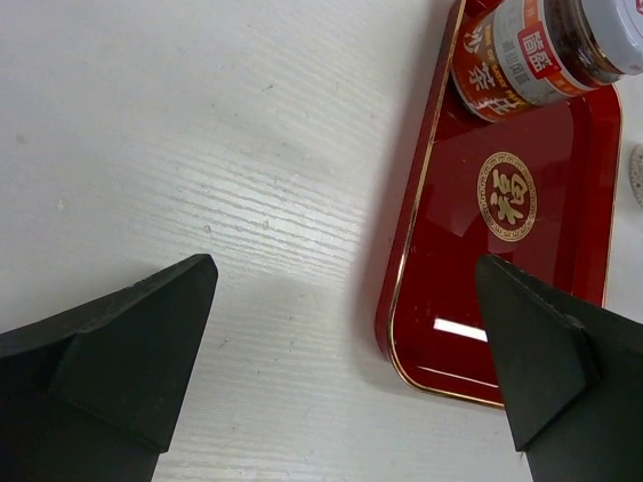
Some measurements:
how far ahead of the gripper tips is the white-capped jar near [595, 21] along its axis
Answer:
Something like 9.6 centimetres.
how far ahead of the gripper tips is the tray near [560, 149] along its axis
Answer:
Something like 15.1 centimetres.
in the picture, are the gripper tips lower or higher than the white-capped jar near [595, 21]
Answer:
In the picture, the gripper tips appear lower than the white-capped jar near [595, 21].
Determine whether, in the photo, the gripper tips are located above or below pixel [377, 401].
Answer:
In the photo, the gripper tips are above pixel [377, 401].
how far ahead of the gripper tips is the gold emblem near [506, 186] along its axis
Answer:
Something like 10.7 centimetres.
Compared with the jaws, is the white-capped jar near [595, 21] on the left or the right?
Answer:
That's right.
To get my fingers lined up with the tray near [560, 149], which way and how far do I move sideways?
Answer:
For the tray near [560, 149]: 14.7 centimetres right.
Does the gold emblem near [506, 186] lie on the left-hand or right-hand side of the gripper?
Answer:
Right, that's it.
